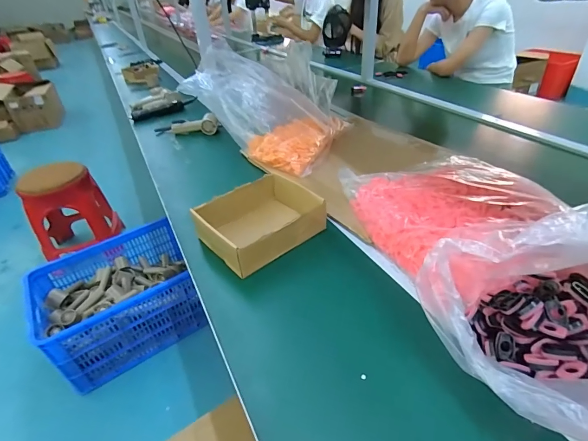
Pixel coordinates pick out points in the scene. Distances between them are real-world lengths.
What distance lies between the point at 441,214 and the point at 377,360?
0.883 feet

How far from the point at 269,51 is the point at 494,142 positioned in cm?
161.2

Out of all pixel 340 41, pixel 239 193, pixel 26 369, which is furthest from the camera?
pixel 340 41

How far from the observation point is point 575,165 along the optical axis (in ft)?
5.81

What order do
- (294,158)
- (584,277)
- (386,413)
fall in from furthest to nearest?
1. (294,158)
2. (584,277)
3. (386,413)

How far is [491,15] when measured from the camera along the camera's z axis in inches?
55.22

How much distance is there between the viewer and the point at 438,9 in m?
1.52

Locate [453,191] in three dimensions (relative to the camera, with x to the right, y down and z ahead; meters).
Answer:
(0.288, -0.051, 0.611)

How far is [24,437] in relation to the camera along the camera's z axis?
3.749ft

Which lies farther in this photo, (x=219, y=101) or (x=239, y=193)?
(x=219, y=101)

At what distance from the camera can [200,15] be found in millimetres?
1122

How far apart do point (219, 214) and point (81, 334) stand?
2.597 ft

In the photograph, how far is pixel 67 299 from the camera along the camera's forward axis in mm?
1295

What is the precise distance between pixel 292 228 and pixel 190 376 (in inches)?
35.70

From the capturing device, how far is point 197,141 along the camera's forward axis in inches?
44.58

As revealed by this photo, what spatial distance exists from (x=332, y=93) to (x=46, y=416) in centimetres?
149.0

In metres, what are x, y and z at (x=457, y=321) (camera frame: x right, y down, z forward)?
(0.183, 0.113, 0.378)

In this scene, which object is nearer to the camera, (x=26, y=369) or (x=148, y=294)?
(x=148, y=294)

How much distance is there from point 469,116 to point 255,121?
133.0 centimetres

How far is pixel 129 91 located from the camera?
70.69 inches

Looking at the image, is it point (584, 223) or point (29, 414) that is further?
point (29, 414)

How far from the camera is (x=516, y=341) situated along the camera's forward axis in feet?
1.36

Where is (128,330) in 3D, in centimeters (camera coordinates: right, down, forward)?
(-58.8, 39.2, 122.1)
